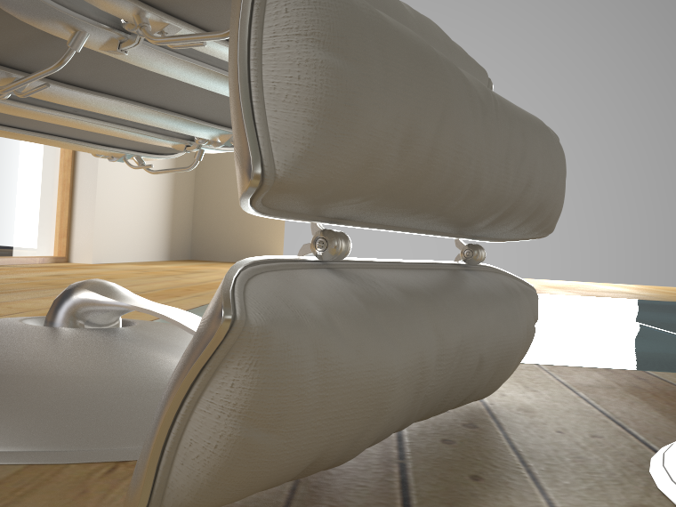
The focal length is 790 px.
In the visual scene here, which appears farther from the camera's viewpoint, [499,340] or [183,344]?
[183,344]

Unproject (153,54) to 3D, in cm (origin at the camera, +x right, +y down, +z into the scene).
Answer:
(-15, -16, 63)

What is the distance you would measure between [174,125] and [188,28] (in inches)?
10.2

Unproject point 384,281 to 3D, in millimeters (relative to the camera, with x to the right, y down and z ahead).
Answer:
(33, 20, 553)

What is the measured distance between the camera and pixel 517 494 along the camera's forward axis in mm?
518

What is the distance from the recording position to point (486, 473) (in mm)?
564

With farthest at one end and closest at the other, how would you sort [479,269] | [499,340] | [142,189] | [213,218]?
[213,218]
[142,189]
[479,269]
[499,340]

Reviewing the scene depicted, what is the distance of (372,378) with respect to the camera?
46 centimetres

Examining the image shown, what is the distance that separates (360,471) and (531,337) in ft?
1.00

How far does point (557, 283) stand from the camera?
17.6 ft

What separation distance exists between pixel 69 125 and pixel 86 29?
0.77 ft

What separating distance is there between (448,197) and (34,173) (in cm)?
360

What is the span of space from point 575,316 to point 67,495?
1.94 metres

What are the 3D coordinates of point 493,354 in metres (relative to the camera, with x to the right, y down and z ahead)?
(0.13, 0.09, 0.67)

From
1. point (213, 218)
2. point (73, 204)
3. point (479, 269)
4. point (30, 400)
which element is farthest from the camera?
point (213, 218)

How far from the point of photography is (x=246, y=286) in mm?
403

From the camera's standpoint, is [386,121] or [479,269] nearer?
[386,121]

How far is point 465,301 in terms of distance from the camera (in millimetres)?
644

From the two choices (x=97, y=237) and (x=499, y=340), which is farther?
(x=97, y=237)

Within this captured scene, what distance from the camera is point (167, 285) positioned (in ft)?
8.72

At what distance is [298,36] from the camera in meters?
0.37

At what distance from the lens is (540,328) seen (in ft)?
5.77

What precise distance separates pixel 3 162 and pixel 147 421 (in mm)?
3221
